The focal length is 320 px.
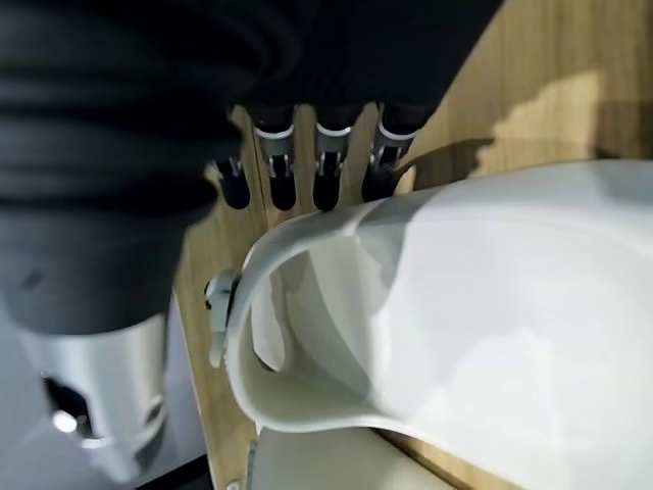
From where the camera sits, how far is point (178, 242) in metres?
0.061

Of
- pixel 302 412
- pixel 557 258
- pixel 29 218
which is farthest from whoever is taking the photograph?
pixel 302 412

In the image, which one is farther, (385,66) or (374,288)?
(374,288)

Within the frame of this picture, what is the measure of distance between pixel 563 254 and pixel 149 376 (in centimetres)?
12.7

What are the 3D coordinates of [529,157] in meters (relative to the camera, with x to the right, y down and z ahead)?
(0.083, -0.039, 0.124)

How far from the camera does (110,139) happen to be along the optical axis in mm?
44

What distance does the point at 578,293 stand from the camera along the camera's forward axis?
0.361ft

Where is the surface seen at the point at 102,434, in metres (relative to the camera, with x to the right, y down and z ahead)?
(-0.046, 0.039, 0.072)

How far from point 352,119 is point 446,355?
115mm

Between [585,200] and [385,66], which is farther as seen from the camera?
[585,200]

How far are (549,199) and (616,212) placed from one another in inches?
0.61

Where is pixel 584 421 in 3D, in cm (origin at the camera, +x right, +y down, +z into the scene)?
(10.5, 6.2, 12.3)

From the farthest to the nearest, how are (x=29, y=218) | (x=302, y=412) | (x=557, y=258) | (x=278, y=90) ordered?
(x=302, y=412) → (x=557, y=258) → (x=278, y=90) → (x=29, y=218)

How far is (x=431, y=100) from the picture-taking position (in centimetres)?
7.8

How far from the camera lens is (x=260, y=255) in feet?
0.438

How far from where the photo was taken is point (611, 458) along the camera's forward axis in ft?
0.389

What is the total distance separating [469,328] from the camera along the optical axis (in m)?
0.142

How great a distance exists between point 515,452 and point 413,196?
12.7 centimetres

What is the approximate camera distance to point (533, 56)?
0.370 feet

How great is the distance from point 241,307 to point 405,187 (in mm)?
103

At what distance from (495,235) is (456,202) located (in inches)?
0.94

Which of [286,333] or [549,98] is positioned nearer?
[549,98]

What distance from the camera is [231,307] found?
0.434ft
